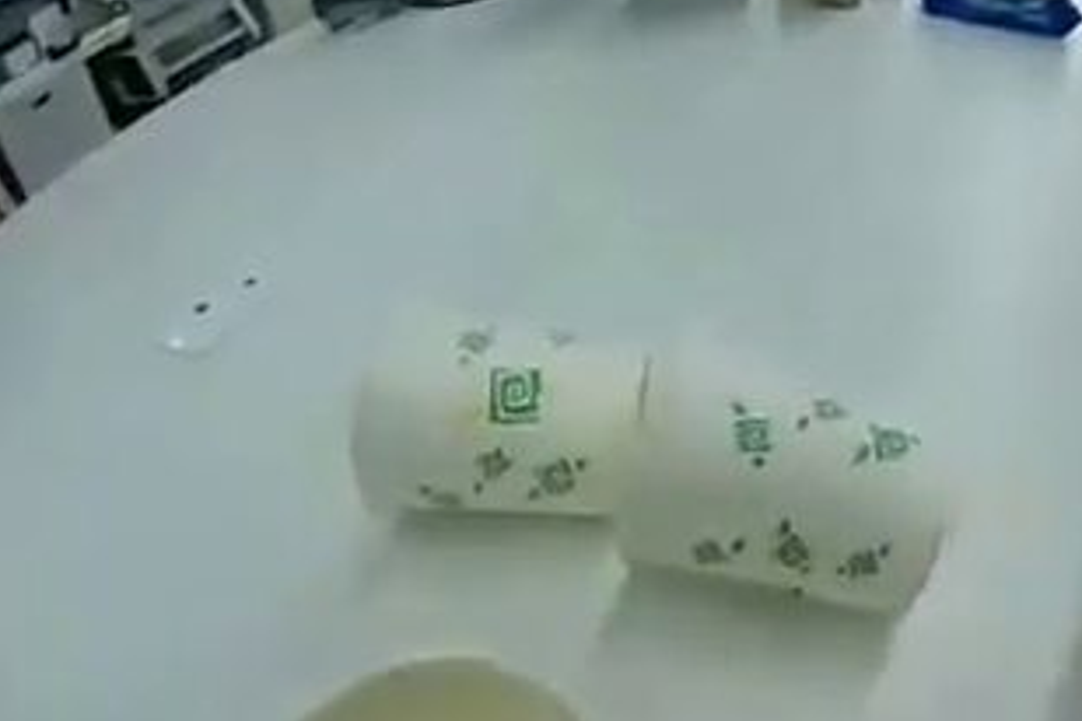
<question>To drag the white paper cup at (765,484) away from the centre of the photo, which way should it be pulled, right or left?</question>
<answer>right</answer>
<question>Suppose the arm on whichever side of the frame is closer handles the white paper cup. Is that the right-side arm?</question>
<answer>yes</answer>
